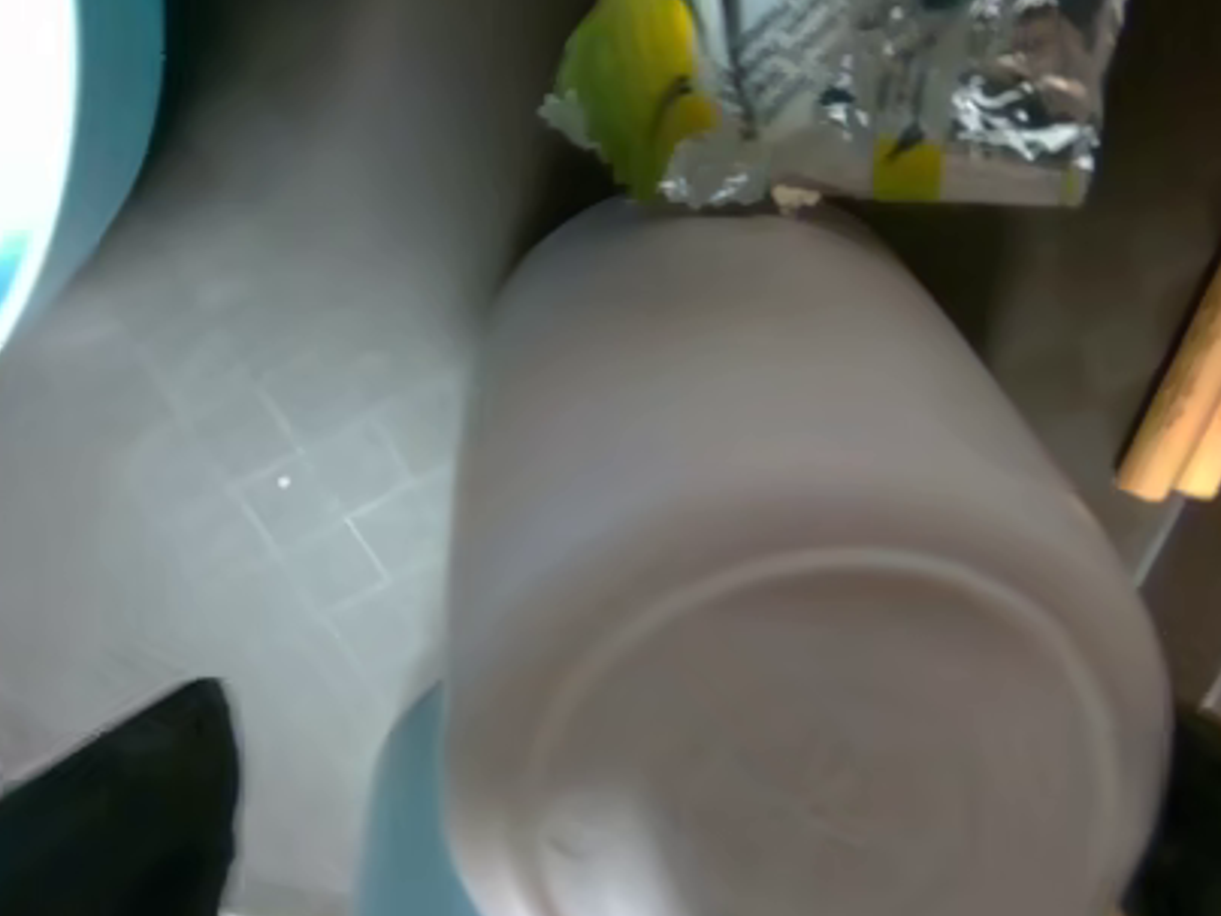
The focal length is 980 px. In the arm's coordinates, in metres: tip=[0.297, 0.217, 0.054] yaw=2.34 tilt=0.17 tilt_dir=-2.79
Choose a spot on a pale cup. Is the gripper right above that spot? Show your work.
Pale cup: at (805, 651)
Where the gripper would land: (669, 761)
Error right in the image: about 0.007 m
Error up in the image: about 0.025 m
Image right, in the arm's axes = (cos(yaw), sin(yaw)) = (cos(2.34), sin(2.34)) = (-0.696, 0.718)
Image up, in the arm's axes = (-sin(yaw), cos(yaw)) = (-0.718, -0.696)
Move = error right * image right + error up * image up = 0.007 * (-0.696, 0.718) + 0.025 * (-0.718, -0.696) = (-0.023, -0.012) m
New position = tip + move = (0.297, 0.217) + (-0.023, -0.012) = (0.274, 0.205) m
Length of the move = sqrt((-0.023)^2 + (-0.012)^2) = 0.026 m
Lined up (within 0.02 m)? 0.026 >= 0.02, so no
